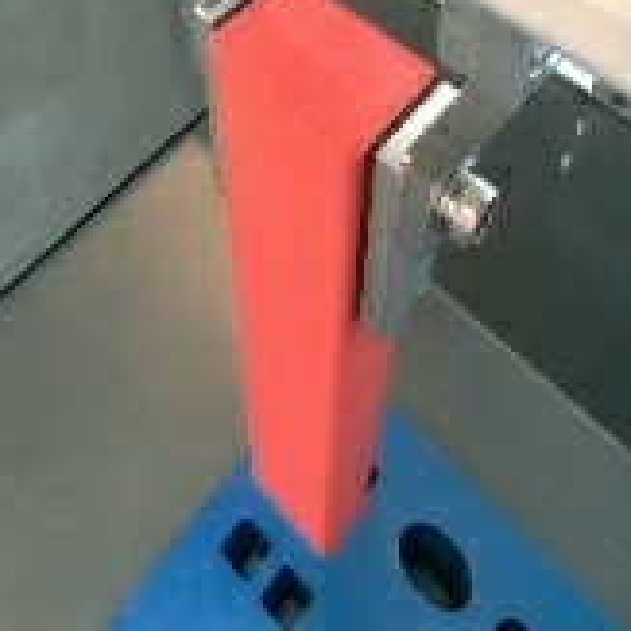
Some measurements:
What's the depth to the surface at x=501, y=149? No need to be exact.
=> Approximately 42cm.
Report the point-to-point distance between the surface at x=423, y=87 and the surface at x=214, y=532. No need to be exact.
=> Approximately 28cm.
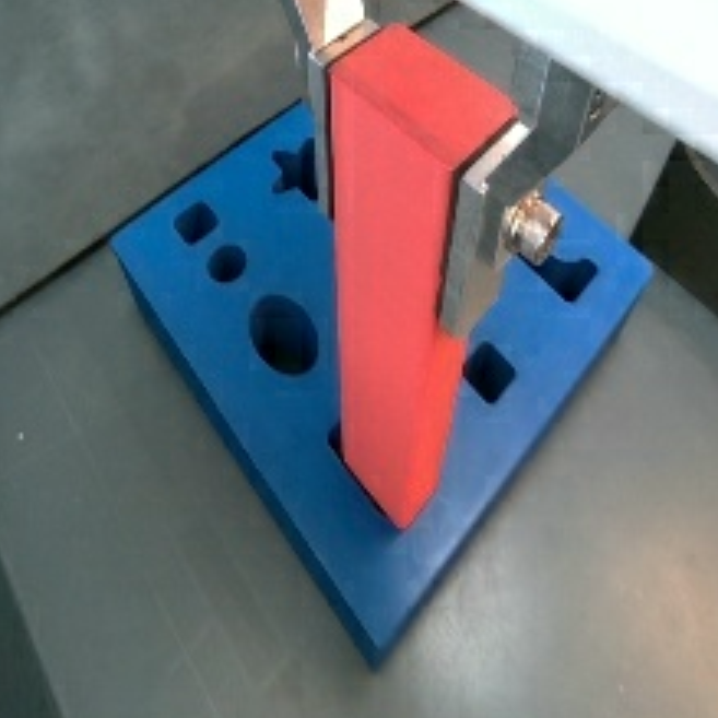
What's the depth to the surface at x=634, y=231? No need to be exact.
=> Approximately 36cm.
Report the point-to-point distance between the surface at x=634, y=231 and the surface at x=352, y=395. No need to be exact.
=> Approximately 27cm.
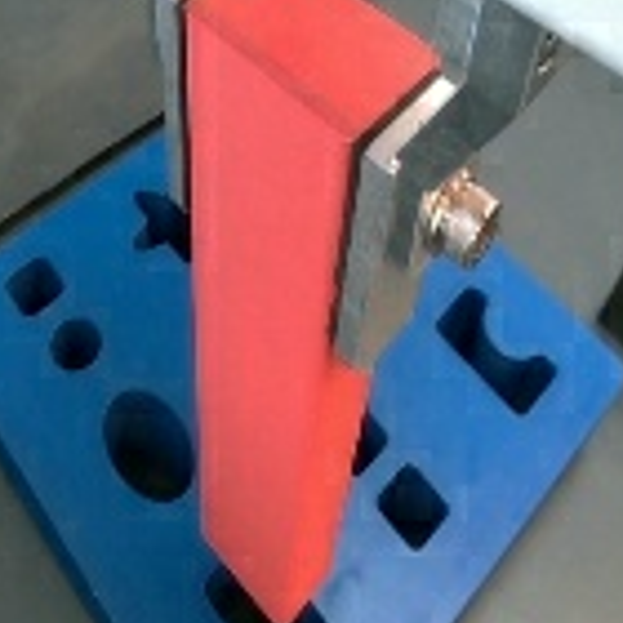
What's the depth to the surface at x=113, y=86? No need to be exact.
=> Approximately 42cm.
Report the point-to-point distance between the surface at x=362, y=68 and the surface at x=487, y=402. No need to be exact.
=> Approximately 20cm.
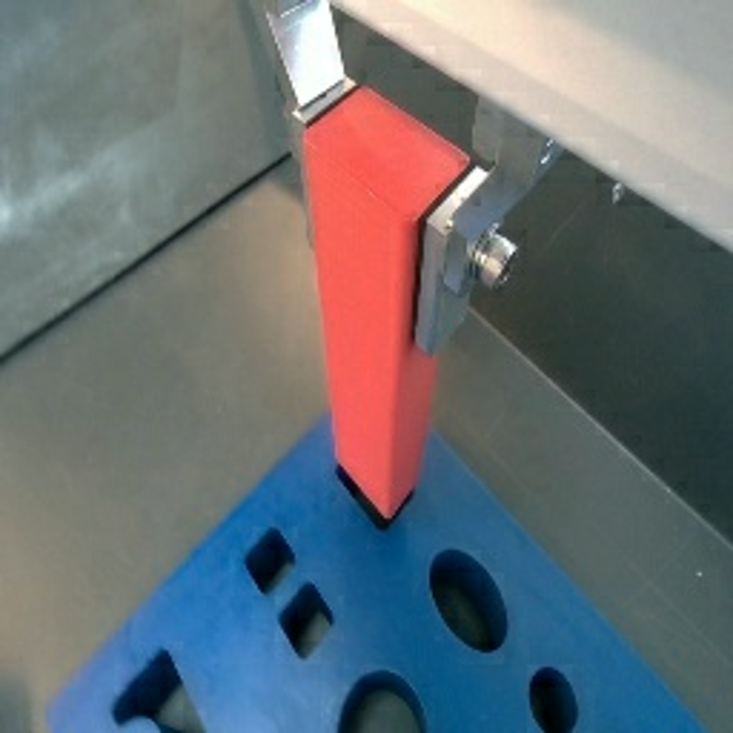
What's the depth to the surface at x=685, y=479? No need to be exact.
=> Approximately 30cm.
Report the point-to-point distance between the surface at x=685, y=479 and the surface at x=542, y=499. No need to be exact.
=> Approximately 9cm.
